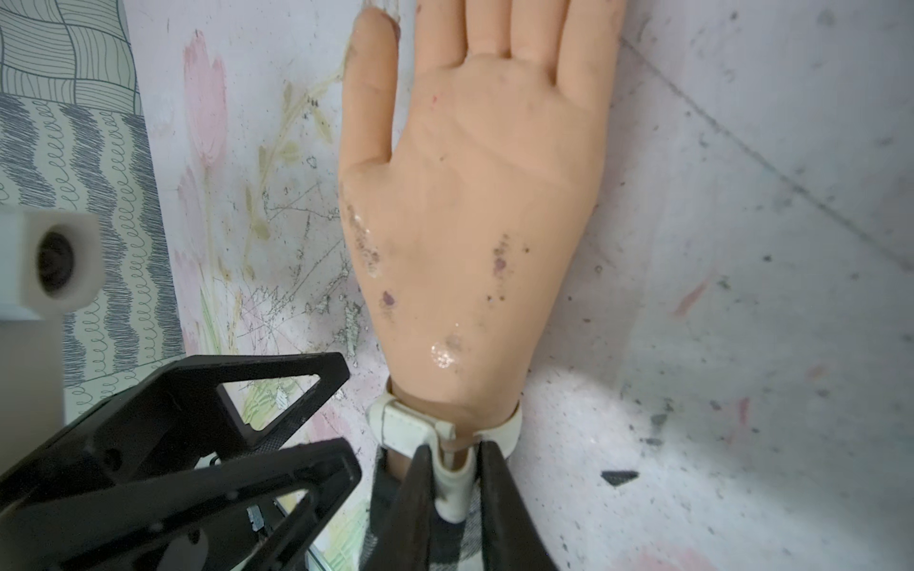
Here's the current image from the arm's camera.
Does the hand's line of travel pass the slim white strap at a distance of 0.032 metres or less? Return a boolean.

True

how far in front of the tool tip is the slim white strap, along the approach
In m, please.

0.007 metres

